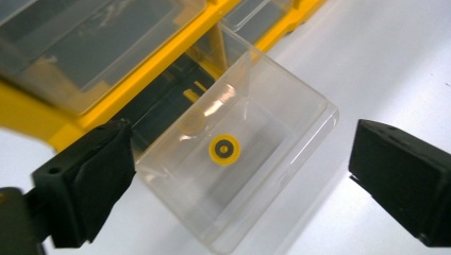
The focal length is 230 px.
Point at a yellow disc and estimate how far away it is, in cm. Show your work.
Location: (224, 150)
Endpoints: (224, 134), (224, 165)
Size in pixels = 165 − 134 = 31 px
True size ≈ 2.9 cm
Distance = focal length × true size / size in pixels = 230 × 2.9 / 31 = 21.5 cm
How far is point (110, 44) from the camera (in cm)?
12.4
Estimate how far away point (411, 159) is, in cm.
6.8
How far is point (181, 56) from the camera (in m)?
0.266
